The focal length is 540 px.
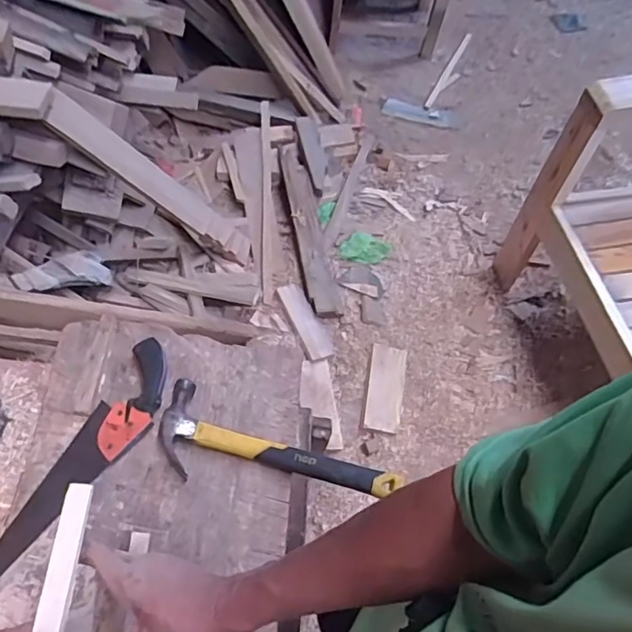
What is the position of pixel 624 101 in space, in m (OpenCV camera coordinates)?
(0.699, -0.483, 1.371)

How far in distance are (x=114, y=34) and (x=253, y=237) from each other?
0.65 meters

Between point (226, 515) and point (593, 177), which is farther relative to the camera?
point (593, 177)

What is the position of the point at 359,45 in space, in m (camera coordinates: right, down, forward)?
(0.172, -1.140, 2.444)

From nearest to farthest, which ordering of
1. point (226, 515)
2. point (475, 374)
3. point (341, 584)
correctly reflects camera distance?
point (341, 584) < point (226, 515) < point (475, 374)

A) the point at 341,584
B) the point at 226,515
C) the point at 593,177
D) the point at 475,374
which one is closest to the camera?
the point at 341,584

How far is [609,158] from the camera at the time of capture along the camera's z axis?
2272mm

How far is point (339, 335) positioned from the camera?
1.63m

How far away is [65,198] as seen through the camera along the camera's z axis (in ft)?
4.75

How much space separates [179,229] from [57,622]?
146.0 cm

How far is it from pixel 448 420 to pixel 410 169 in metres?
1.08

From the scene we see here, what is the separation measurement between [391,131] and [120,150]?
1.35 metres

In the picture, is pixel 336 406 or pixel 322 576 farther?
pixel 336 406

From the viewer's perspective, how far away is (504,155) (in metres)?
2.35

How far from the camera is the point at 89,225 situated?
60.24 inches

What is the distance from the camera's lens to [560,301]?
1905 millimetres

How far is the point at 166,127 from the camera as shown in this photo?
76.33 inches

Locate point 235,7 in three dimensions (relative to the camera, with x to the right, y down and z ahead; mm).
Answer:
(-269, -989, 1830)

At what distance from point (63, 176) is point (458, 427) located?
1.29 metres

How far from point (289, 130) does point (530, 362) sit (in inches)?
45.95

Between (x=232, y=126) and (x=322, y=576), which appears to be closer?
(x=322, y=576)

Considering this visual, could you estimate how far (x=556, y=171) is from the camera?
1.55 meters

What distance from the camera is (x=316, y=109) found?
2.18 metres
